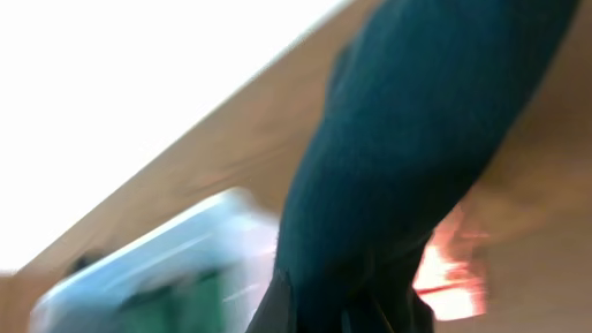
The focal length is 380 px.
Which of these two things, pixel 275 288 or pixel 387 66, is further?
pixel 387 66

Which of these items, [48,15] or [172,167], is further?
[172,167]

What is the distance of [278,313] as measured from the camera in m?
0.069

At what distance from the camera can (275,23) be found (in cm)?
49.7

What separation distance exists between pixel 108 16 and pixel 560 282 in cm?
53.7

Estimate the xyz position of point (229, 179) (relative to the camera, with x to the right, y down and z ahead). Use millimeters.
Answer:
(-95, 18, 554)

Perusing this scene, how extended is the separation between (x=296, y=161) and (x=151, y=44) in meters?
0.247

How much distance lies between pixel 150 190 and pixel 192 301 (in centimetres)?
34.2

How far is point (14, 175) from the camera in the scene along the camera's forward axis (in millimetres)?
708

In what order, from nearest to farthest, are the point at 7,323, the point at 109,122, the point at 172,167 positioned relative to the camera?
the point at 109,122 → the point at 172,167 → the point at 7,323

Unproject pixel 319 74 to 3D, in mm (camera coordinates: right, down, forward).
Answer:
(32, -121, 488)

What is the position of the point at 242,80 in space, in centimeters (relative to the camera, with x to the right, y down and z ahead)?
(-8.1, -13.3, 57.8)

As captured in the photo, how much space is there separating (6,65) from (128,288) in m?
0.332

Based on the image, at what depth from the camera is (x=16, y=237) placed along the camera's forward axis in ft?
2.968

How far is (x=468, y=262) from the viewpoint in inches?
12.03

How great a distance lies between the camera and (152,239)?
38.8cm

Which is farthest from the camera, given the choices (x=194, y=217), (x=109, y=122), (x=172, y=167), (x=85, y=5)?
(x=172, y=167)

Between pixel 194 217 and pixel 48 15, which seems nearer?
pixel 194 217

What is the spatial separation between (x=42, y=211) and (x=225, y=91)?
526mm

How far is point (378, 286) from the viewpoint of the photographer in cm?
8.7

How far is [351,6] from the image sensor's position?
0.481 meters

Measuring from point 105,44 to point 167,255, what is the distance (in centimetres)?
28.6

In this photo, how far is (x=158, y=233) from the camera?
15.03 inches
